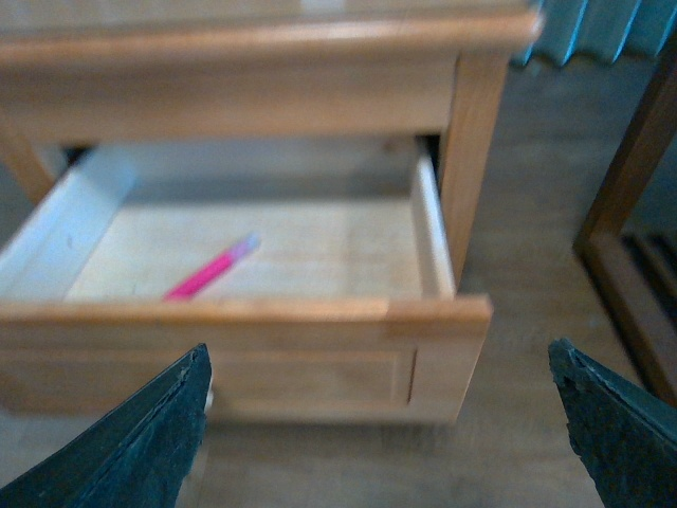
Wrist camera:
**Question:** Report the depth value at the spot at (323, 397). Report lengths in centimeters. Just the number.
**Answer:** 30.0

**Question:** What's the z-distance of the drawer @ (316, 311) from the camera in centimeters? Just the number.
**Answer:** 23.5

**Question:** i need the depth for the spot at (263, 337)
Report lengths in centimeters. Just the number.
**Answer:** 24.8

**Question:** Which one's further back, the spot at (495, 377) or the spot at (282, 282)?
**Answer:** spot at (495, 377)

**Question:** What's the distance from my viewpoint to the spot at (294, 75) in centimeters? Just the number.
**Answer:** 32.1

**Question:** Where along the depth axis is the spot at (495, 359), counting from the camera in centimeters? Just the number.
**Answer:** 64.6

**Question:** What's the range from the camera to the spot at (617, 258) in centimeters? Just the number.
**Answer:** 69.8

